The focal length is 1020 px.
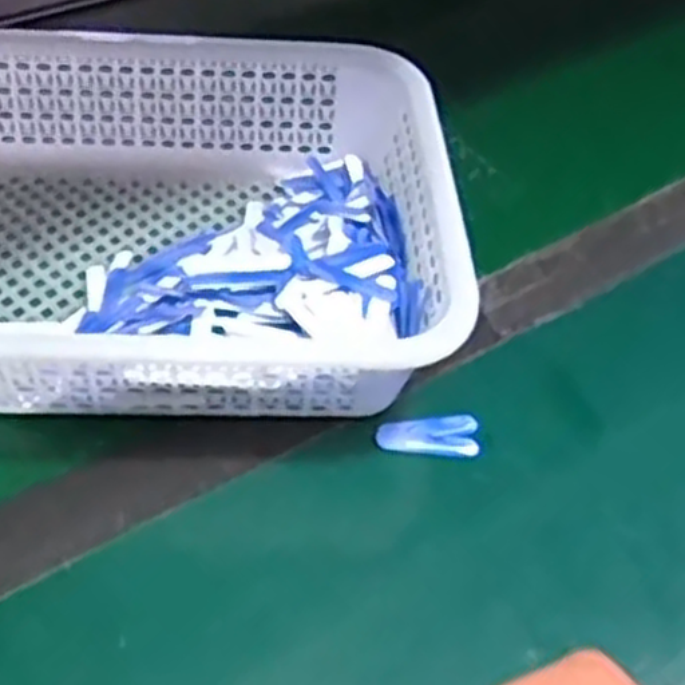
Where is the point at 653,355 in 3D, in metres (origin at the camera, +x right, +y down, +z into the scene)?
(0.176, 0.006, 0.588)

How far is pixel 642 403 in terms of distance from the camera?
1.840 ft

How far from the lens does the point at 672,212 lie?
667mm

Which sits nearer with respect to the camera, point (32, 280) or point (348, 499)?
point (348, 499)

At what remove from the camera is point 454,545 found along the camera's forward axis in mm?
498

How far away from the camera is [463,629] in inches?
18.66

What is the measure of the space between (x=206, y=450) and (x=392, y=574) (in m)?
0.107

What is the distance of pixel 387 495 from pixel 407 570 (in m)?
0.038

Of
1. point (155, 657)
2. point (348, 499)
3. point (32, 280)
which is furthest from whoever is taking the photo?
point (32, 280)

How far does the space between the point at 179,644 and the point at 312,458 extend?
0.107 m

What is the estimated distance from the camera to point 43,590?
0.456 metres

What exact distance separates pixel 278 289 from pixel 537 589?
0.196m

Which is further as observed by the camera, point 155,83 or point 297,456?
point 155,83

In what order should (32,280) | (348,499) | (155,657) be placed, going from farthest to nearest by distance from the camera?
(32,280)
(348,499)
(155,657)

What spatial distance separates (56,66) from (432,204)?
0.841 feet

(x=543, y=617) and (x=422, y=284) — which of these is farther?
(x=422, y=284)

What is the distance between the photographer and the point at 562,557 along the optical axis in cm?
49.5

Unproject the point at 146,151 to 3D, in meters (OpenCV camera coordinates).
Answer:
(-0.127, -0.123, 0.647)

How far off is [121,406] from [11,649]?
0.385 ft

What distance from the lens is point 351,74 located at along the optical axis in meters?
0.625

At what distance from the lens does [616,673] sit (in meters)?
0.337

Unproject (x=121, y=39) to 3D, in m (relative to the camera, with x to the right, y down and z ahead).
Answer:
(-0.136, -0.185, 0.602)

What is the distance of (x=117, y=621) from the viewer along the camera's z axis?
45.4cm
